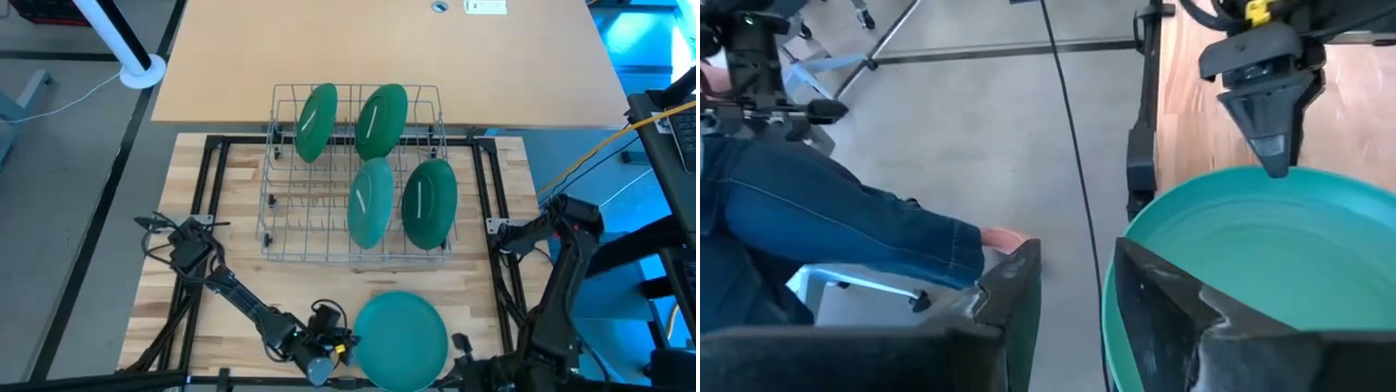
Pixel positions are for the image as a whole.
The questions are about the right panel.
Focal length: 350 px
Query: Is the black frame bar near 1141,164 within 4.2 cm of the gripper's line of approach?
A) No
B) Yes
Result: A
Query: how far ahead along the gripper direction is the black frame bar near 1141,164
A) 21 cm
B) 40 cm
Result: A
